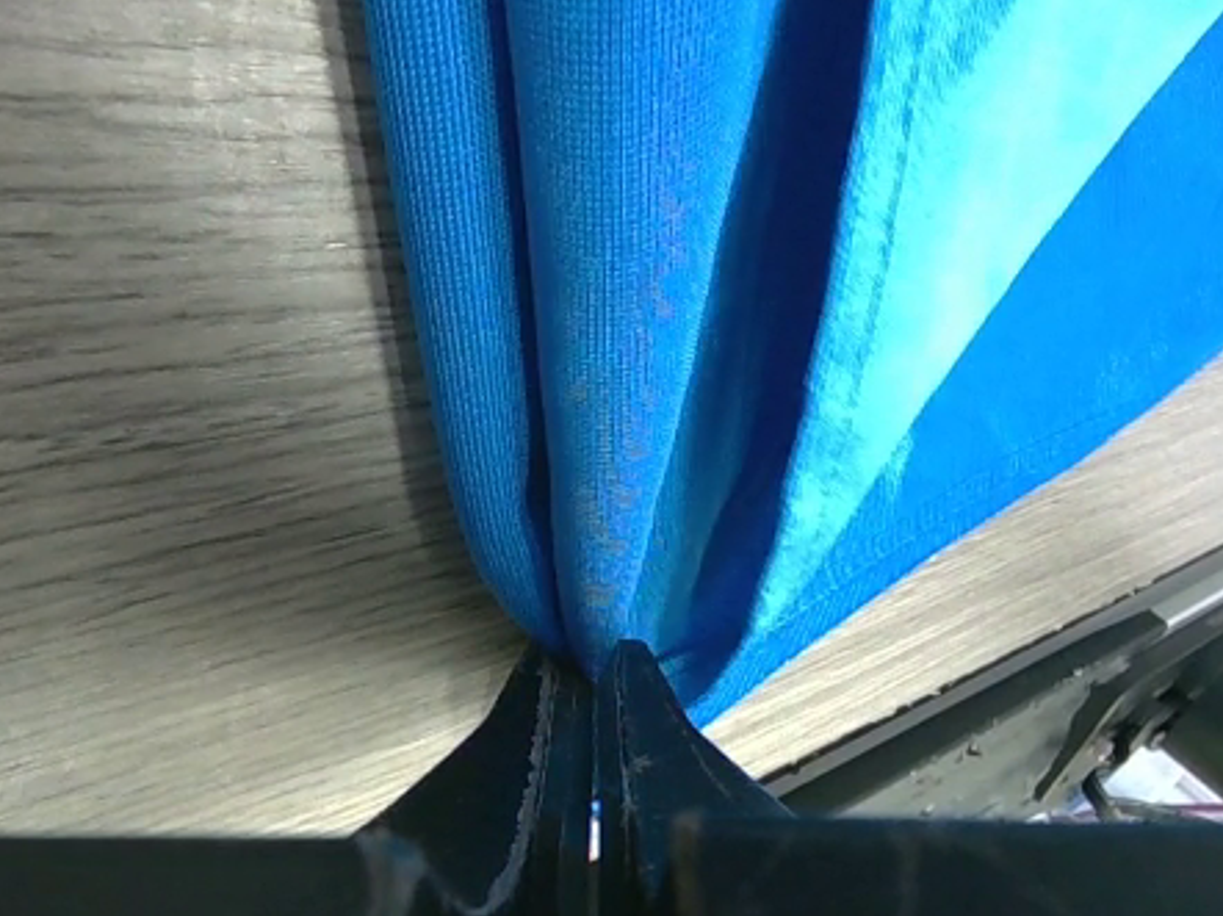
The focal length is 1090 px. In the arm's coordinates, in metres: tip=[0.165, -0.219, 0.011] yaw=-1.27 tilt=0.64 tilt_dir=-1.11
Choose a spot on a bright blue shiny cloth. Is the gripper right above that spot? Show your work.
Bright blue shiny cloth: pixel (834, 184)
Where the gripper would land: (565, 633)
Error right in the image ≈ 0.034 m
Error up in the image ≈ 0.061 m
Image right, in the arm's axes = (cos(yaw), sin(yaw)) = (cos(-1.27), sin(-1.27)) = (0.296, -0.955)
Image up, in the arm's axes = (-sin(yaw), cos(yaw)) = (0.955, 0.296)
Move = error right · image right + error up · image up = 0.034 · (0.296, -0.955) + 0.061 · (0.955, 0.296) = (0.068, -0.014) m
New position = tip + move = (0.165, -0.219) + (0.068, -0.014) = (0.233, -0.233) m
Length of the move = √(0.068² + (-0.014)²) = 0.069 m
Lined up (within 0.02 m)? 0.069 ≥ 0.02, so no
